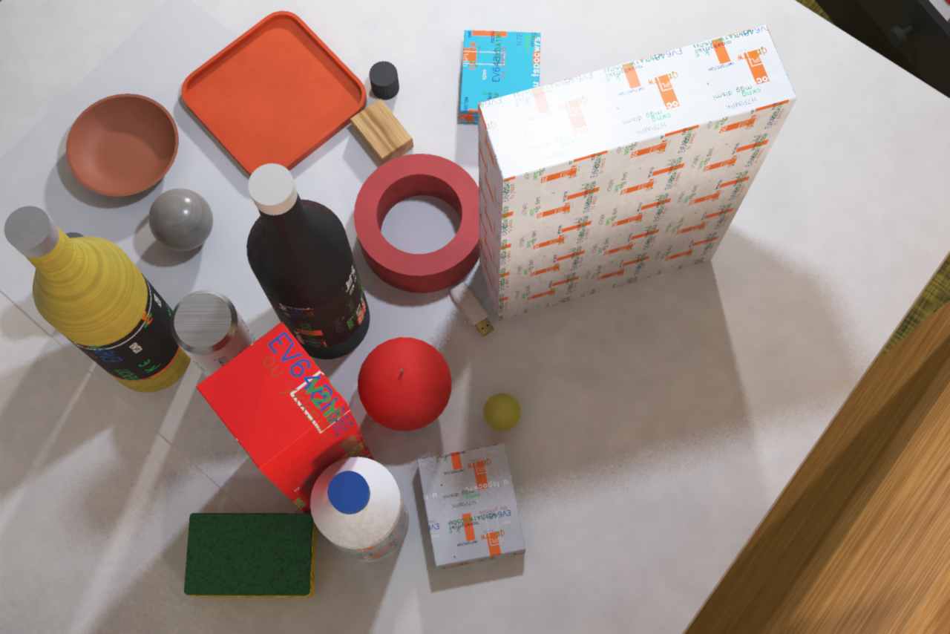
the ball at [502, 412] depth estimate:
101.5 centimetres.
the can at [209, 329] depth estimate:
93.2 centimetres.
the bottle at [360, 509] depth estimate:
86.8 centimetres.
the surface at [218, 201] depth estimate:
110.9 centimetres.
the surface at [36, 42] depth estimate:
116.1 centimetres.
the surface at [663, 466] depth estimate:
103.4 centimetres.
the surface at [154, 255] depth value:
109.4 centimetres.
camera range to the surface at [648, 52]:
115.3 centimetres.
